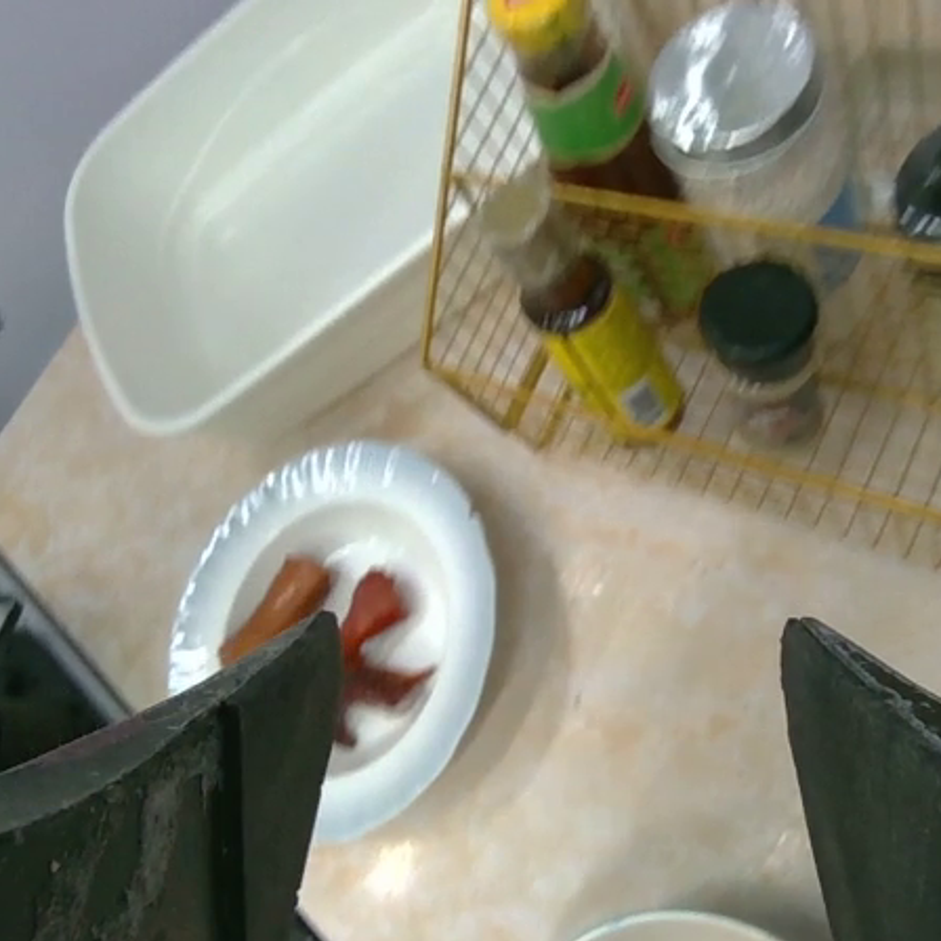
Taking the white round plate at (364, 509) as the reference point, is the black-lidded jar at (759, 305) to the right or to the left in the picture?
right

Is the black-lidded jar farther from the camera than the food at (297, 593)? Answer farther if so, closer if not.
closer

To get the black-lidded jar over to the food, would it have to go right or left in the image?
left

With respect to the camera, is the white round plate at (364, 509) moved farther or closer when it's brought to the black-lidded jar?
closer

